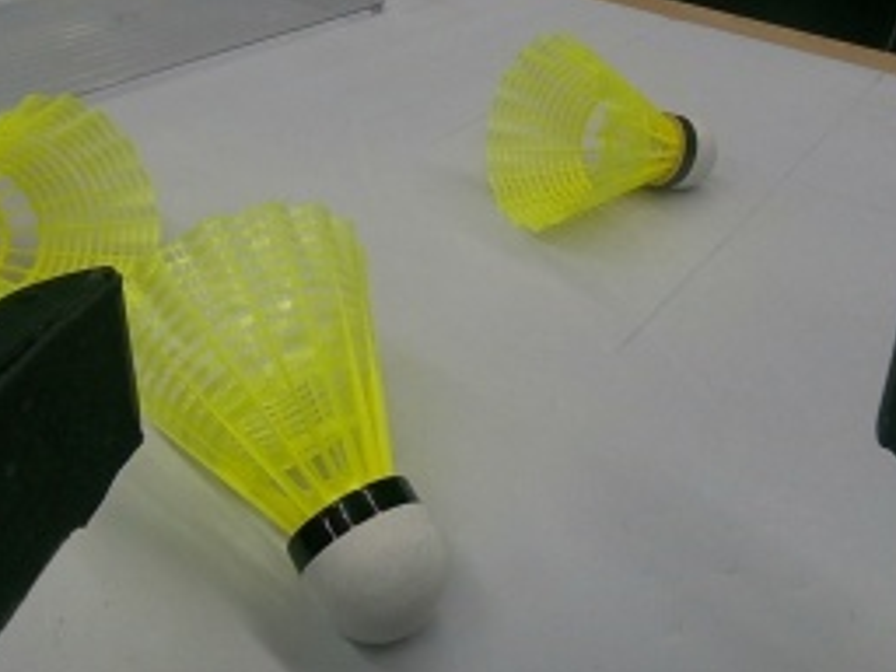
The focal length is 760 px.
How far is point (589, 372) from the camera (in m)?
0.206
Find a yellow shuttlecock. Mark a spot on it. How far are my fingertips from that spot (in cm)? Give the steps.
Where the fingertips would meet: pixel (502, 331), depth ~ 11.2 cm
Yellow shuttlecock: pixel (586, 141), depth ~ 26.1 cm
Ahead = object depth - fingertip depth = 26.1 - 11.2 = 14.9 cm
Right of the fingertips ~ 4.1 cm
Down from the fingertips ~ -5.4 cm
Distance = sqrt(ahead**2 + right**2 + down**2) = sqrt(14.9**2 + 4.1**2 + (-5.4)**2) = 16.4 cm
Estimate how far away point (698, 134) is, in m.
0.269
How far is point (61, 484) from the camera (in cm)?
7.2
